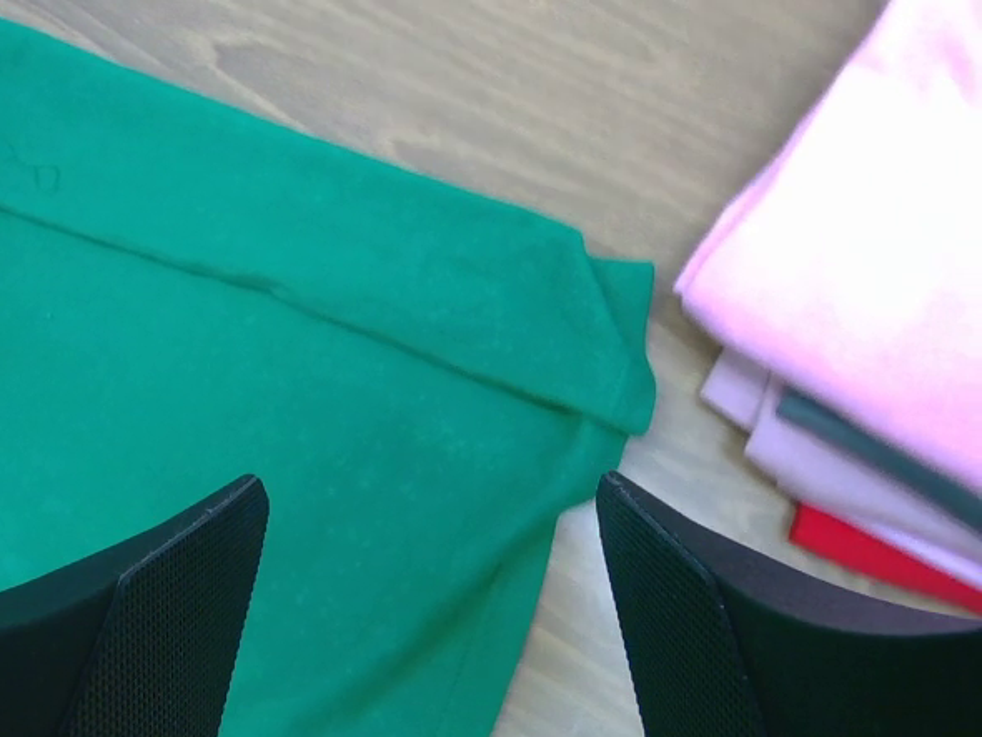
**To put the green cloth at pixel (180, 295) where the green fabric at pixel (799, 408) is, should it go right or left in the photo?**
right

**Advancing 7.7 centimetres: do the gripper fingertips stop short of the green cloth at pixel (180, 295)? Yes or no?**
yes

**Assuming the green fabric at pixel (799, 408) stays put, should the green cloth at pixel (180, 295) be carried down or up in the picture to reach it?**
down

